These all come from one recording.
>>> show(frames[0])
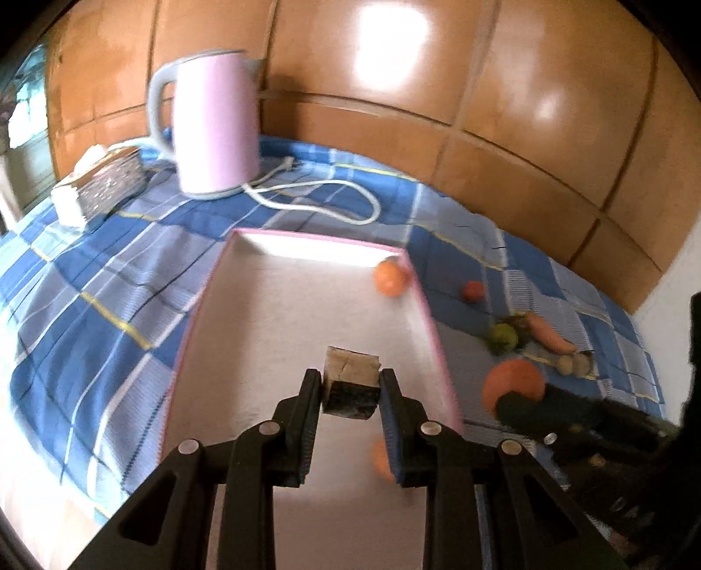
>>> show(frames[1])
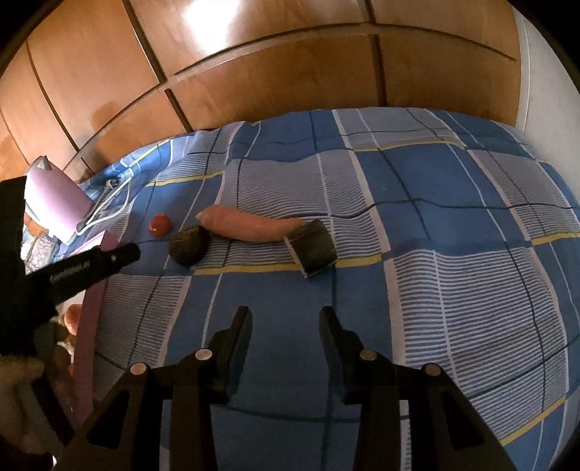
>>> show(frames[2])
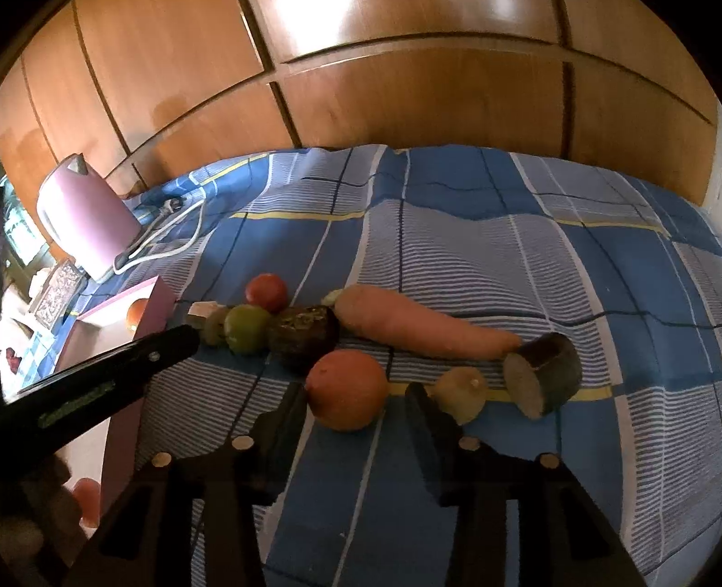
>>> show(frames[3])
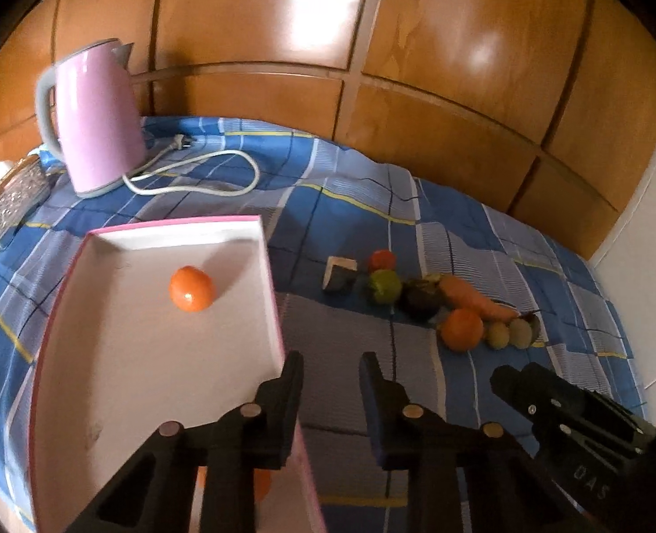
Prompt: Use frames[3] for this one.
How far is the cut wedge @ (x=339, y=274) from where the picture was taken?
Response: About 8.7 inches.

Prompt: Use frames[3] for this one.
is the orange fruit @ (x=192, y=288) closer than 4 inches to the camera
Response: no

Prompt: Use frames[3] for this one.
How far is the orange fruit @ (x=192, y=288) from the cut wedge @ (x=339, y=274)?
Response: ~4.6 inches

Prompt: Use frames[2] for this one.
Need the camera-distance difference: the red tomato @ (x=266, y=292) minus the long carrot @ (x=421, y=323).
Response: by 1.6 inches

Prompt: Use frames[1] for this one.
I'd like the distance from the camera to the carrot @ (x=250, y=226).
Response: 7.2 inches or so.

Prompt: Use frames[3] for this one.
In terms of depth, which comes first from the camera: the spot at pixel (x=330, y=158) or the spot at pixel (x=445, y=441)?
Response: The closer one is the spot at pixel (x=445, y=441).

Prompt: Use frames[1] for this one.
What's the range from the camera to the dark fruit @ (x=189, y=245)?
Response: I'd estimate 7.6 inches.

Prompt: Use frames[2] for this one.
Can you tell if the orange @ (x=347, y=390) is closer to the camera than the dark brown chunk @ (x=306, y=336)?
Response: yes

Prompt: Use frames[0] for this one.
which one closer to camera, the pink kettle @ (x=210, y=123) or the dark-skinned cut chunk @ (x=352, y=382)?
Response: It's the dark-skinned cut chunk.

